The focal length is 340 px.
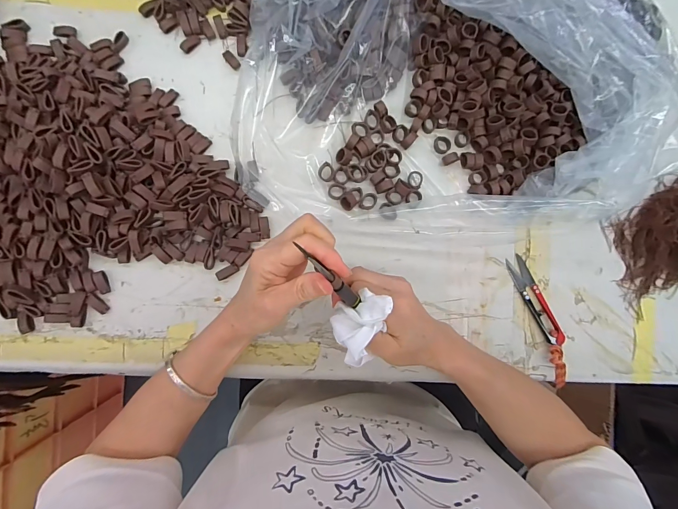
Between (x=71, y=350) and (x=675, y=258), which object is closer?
(x=71, y=350)

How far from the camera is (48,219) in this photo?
13.05 inches

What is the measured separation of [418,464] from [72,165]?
412 mm

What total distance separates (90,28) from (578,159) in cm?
52.3

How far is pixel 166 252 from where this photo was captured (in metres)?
0.353

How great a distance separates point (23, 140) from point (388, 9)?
0.400 metres

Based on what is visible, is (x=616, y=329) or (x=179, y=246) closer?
(x=179, y=246)

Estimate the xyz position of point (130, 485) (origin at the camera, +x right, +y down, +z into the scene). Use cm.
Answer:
(-15.4, 17.1, 25.4)

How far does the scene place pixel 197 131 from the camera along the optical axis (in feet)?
1.225

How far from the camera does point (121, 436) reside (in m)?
0.297

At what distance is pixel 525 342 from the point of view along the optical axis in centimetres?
38.6

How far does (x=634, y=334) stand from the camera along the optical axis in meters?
0.395

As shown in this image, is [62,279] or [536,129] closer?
[62,279]

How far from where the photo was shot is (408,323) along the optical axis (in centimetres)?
27.6

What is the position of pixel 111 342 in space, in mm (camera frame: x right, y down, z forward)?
(-231, 90, 348)

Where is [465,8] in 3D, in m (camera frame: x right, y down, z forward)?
(0.111, -0.215, 0.300)

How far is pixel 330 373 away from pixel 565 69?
36.4 cm

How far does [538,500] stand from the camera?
0.272 metres

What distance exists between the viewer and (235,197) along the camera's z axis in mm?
367

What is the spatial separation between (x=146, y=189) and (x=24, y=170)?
110 millimetres

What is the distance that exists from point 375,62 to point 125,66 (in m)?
0.273
